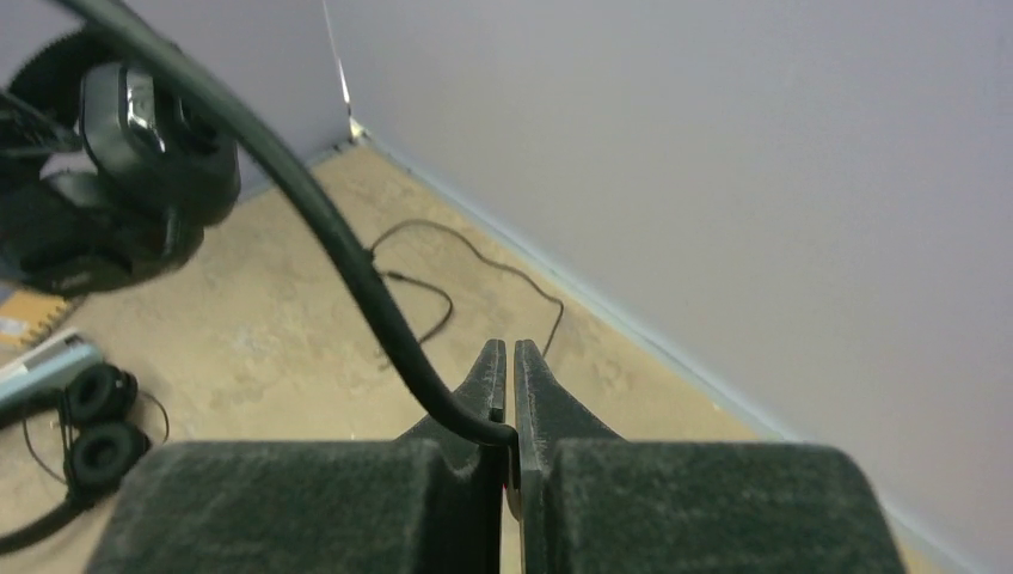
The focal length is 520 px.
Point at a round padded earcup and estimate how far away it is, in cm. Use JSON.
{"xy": [103, 388], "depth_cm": 53.1}
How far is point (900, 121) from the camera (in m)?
0.352
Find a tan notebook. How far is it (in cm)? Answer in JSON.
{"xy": [32, 313], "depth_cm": 63.4}
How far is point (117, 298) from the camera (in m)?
0.667
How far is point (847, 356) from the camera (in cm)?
48.9
